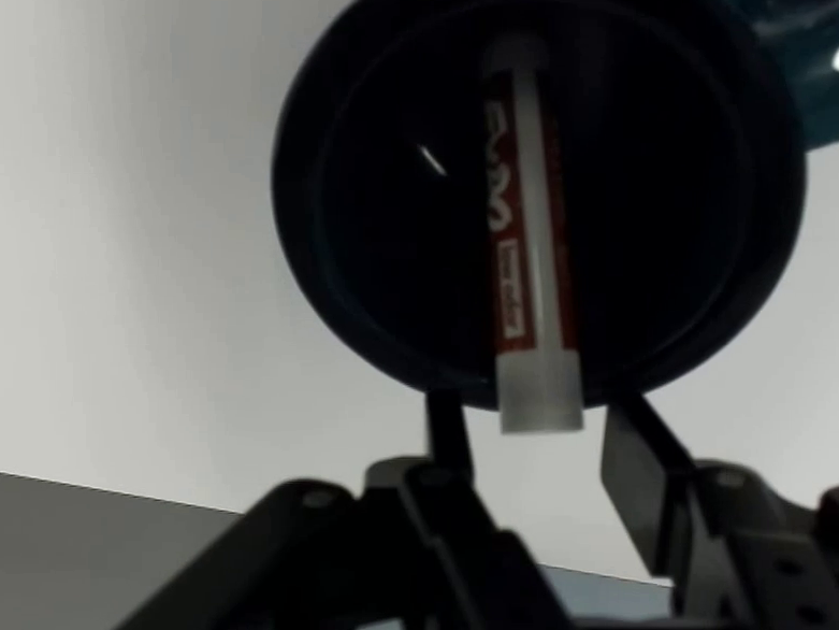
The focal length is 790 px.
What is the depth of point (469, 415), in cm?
31.5
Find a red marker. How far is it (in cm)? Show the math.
Location: (536, 213)
Edges: (521, 38), (541, 434)
Size in pixels = sqrt((541 - 521)^2 + (434 - 38)^2) = 397 px
Physical size ≈ 8.9 cm
Depth = focal length * physical size / size in pixels = 790 * 8.9 / 397 = 17.7 cm
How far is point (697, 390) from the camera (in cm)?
28.8
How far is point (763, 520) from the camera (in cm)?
11.3
